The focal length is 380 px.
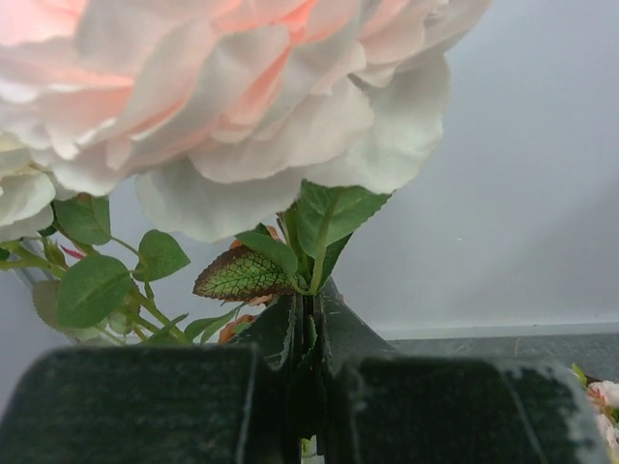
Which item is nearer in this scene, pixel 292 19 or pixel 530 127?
pixel 292 19

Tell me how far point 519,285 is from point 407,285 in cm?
18.4

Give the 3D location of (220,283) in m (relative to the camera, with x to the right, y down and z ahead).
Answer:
(-0.030, 0.016, 0.120)

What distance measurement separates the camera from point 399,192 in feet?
1.606

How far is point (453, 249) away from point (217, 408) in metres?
0.564

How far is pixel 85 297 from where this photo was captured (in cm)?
17.0

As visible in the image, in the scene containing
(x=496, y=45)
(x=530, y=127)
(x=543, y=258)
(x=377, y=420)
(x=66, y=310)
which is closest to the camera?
(x=377, y=420)

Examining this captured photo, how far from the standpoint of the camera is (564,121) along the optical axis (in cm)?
42.9

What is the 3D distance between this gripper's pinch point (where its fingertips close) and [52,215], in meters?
0.107

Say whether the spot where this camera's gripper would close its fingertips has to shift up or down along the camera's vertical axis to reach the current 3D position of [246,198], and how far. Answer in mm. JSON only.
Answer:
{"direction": "up", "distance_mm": 26}

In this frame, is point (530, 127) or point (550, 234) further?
point (550, 234)

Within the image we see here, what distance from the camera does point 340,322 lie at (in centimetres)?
9.5

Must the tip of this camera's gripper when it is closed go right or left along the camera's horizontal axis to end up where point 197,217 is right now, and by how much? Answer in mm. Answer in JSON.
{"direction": "left", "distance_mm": 22}

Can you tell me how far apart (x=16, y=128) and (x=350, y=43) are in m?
0.057

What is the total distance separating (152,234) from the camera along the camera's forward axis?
0.202 metres

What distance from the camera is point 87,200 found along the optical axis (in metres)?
0.165

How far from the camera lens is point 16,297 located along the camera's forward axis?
0.517 metres

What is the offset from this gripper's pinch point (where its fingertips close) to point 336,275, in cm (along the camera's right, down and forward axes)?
(3.4, 4.5, 43.6)

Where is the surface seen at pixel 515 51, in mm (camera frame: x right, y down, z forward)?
(204, -186, 381)

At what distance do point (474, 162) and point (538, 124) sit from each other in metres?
0.079

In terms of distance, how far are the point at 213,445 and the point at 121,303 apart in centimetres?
18.2

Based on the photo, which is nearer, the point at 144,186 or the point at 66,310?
the point at 144,186

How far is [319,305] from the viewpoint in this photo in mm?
107

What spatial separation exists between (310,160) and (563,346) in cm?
72.9

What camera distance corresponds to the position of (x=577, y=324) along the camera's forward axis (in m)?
0.667

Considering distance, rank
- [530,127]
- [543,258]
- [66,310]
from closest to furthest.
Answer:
[66,310] → [530,127] → [543,258]

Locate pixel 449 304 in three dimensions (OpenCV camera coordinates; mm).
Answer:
(226, 119, 635)
